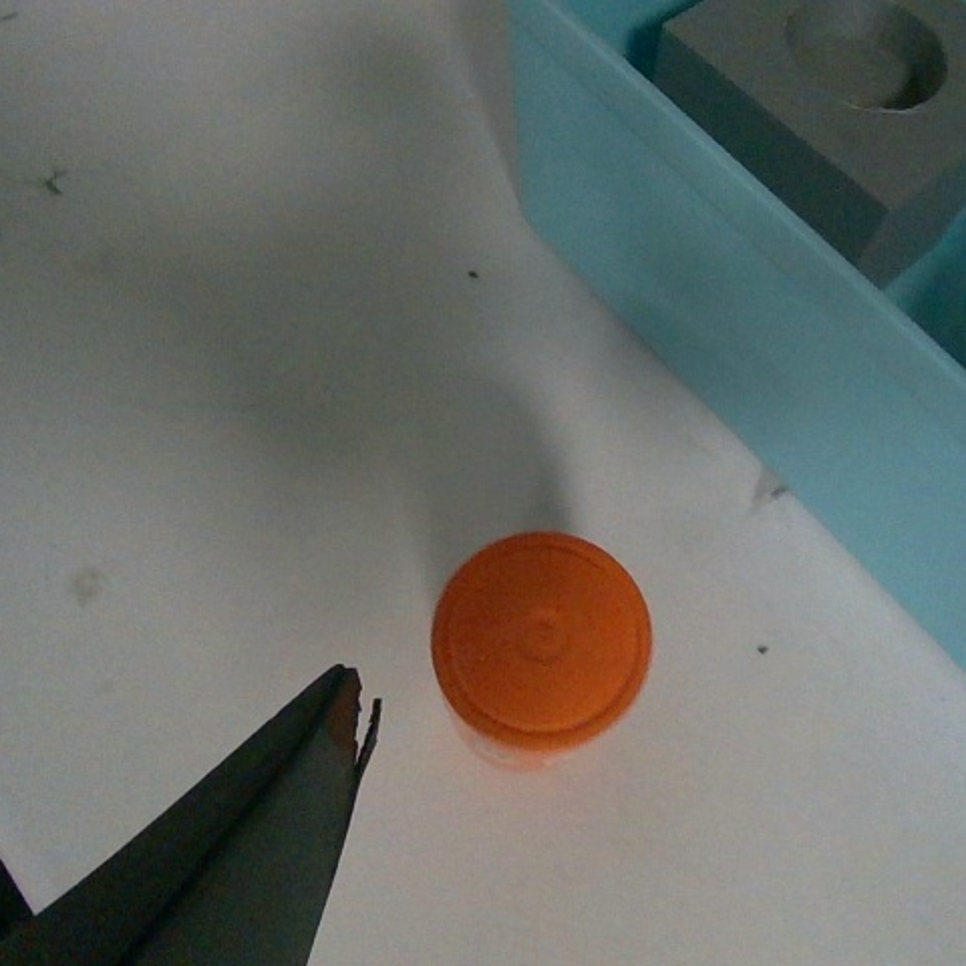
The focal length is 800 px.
The width across the cylinder works out to 44 mm.
